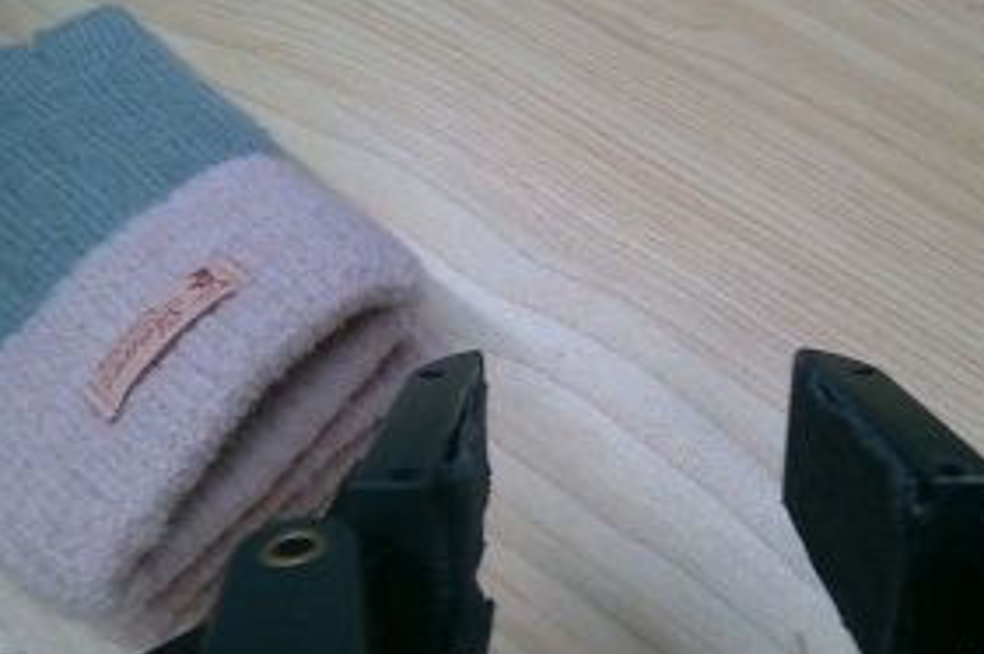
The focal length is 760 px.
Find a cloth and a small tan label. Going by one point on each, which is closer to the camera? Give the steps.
Cloth: at (71, 204), depth ≈ 17.4 cm
Small tan label: at (222, 278), depth ≈ 12.8 cm
Depths: 12.8 < 17.4
Closer: small tan label
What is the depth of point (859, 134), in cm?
20.5
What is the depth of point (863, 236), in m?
0.19
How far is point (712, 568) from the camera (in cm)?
14.6
